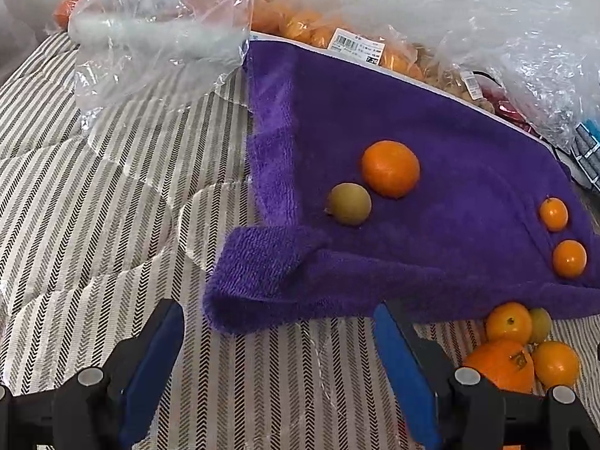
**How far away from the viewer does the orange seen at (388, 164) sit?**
approx. 217 millimeters

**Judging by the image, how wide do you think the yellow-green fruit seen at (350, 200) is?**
approx. 26 millimeters

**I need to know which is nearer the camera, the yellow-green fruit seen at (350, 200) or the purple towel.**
the yellow-green fruit

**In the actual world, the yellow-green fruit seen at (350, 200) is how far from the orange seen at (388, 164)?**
approx. 44 millimeters

